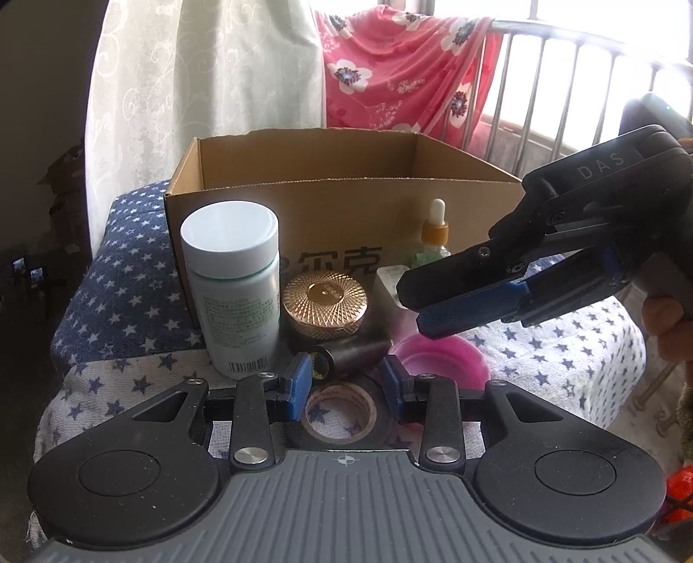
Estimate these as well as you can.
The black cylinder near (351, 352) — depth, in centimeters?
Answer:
17.7 centimeters or so.
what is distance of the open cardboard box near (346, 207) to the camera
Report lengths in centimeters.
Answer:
About 20.2 centimeters from the camera.
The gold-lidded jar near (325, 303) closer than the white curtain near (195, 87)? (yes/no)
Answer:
yes
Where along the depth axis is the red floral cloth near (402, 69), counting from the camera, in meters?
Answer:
The camera is 1.095 meters from the red floral cloth near (402, 69).
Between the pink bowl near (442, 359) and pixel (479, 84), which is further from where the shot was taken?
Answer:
Pixel (479, 84), by depth.
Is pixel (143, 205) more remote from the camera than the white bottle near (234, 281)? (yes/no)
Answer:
yes
